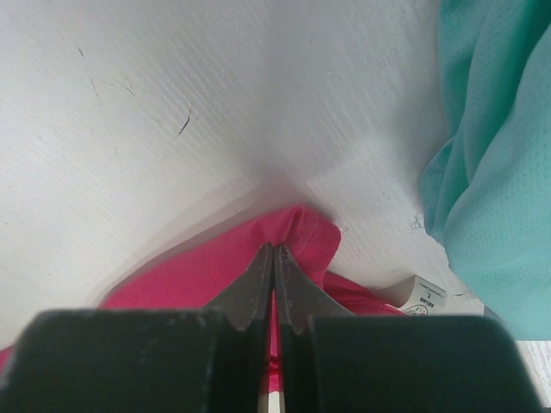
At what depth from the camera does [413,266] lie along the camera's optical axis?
182mm

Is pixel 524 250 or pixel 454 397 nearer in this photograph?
pixel 454 397

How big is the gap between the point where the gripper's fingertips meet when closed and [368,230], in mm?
53

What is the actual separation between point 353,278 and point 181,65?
0.14m

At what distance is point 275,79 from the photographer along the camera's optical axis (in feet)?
0.41

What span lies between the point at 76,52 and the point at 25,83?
0.109ft

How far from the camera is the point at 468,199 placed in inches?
3.50

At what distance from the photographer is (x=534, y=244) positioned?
9.0 cm

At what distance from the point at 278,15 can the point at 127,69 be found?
0.207ft

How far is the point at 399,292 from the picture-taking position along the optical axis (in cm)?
19.3

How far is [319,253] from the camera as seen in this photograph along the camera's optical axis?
0.16m

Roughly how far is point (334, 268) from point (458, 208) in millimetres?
107

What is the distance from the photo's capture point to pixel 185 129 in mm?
145

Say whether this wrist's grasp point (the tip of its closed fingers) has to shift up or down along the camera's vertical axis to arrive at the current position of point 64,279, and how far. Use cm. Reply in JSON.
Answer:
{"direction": "down", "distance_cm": 3.5}

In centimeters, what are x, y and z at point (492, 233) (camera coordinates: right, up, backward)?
(5.7, -0.6, -8.8)

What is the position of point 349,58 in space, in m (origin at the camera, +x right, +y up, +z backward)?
(0.025, 0.053, -0.115)

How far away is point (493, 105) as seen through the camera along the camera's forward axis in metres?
0.08

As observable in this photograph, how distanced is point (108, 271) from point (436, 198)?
8.52 inches

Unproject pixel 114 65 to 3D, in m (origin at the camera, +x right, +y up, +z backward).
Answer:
(-0.064, 0.057, -0.130)

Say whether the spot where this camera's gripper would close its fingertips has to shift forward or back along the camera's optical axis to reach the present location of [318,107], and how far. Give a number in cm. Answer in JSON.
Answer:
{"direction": "back", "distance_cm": 2.0}

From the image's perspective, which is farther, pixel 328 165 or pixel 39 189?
pixel 39 189

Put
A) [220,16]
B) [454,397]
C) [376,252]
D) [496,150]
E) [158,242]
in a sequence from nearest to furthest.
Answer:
[454,397]
[496,150]
[220,16]
[376,252]
[158,242]

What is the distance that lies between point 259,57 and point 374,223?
9.4cm

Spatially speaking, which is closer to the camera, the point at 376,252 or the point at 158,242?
the point at 376,252

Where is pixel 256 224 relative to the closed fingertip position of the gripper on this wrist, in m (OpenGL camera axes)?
(-0.009, 0.011, -0.022)

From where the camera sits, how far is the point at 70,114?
0.490 feet

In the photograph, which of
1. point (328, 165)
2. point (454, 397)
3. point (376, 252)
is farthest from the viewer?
point (376, 252)
